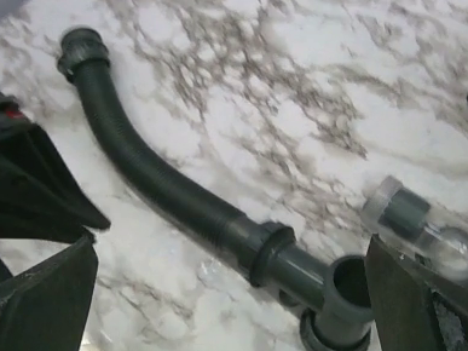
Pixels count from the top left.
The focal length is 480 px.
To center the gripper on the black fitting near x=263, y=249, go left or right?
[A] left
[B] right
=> [B]
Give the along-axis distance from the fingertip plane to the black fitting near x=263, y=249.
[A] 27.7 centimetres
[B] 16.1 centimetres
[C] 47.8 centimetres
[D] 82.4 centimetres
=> [B]
